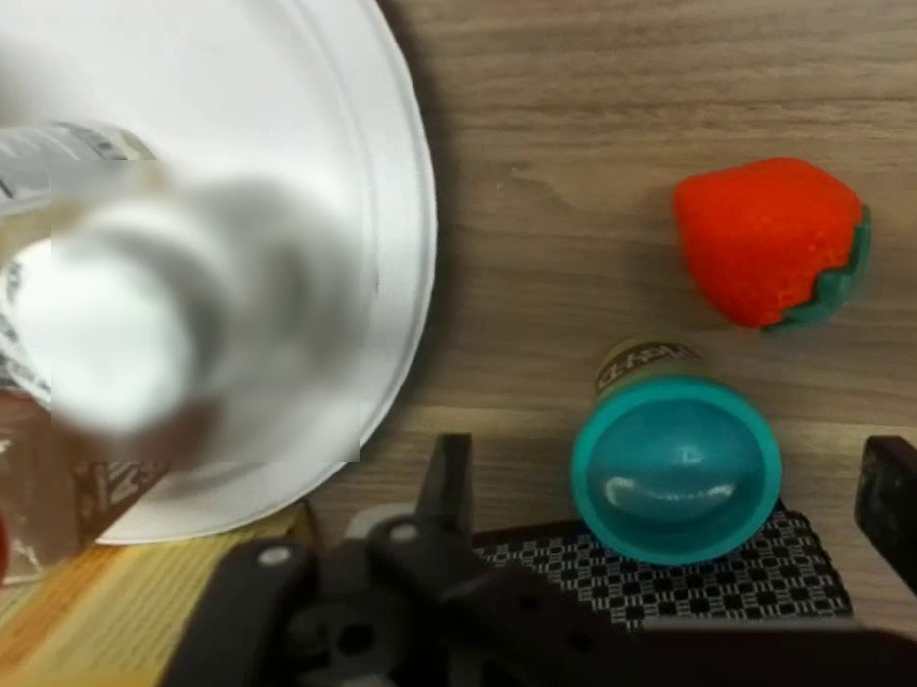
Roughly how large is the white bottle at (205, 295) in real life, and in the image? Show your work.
Actual span ~ 8.7 cm
Opposite edges: (4, 353), (341, 256)
Span in the image = sqrt((341 - 4)**2 + (353 - 256)**2) = 351 px
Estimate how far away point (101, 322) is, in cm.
13.7
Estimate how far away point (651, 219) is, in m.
0.208
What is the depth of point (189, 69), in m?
0.200
